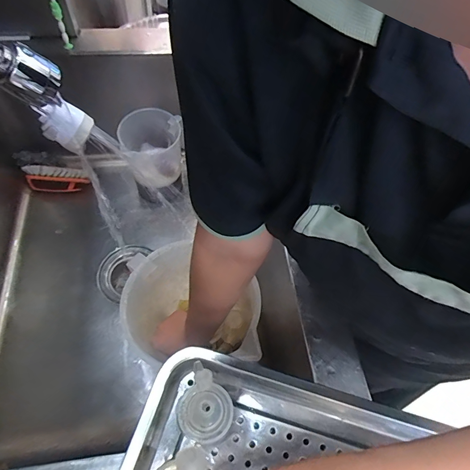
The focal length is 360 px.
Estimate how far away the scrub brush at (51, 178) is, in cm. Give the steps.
Edge pixels: (25, 177), (90, 183)
Actual size across the line of sight ≈ 16.6 cm
Size in the image = √((90 − 25)² + (183 − 177)²) = 65 px
Depth = focal length × actual size / size in the image = 360 × 16.6 / 65 = 91.9 cm
